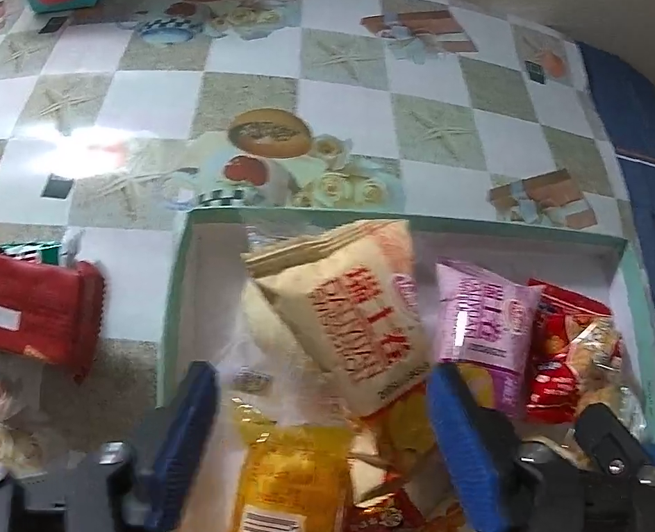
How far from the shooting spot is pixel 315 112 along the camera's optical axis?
268 mm

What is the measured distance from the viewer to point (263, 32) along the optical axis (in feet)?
0.950

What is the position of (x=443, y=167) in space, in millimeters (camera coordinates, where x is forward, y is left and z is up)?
(270, -77, 65)

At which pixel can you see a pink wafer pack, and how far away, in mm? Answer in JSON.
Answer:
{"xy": [483, 318], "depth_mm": 197}

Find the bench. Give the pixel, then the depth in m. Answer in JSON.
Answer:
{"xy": [113, 74], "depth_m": 0.253}

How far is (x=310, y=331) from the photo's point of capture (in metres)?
0.134

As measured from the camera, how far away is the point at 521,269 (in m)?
0.251

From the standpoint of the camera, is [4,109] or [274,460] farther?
[4,109]

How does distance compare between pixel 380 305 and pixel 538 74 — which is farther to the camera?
pixel 538 74

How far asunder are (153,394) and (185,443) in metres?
0.124

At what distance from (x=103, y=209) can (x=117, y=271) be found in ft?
0.131

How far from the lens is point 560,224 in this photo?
0.907 feet

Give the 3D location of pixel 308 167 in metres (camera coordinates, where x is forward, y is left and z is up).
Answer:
(0.252, 0.012, 0.059)

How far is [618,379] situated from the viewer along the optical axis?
0.641ft

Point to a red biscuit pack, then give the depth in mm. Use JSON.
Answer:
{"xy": [564, 347], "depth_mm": 210}

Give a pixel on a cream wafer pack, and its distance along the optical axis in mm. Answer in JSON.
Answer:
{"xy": [357, 318], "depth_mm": 137}

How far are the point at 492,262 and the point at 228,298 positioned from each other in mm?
156

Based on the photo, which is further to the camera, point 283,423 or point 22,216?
point 22,216

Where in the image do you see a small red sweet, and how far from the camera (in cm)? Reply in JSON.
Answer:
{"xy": [380, 520], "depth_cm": 17.2}

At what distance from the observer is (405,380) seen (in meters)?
0.140

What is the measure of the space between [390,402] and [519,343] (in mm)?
92

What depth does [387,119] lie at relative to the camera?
0.277 metres

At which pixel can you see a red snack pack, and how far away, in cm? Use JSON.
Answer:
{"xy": [32, 313], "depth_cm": 14.6}
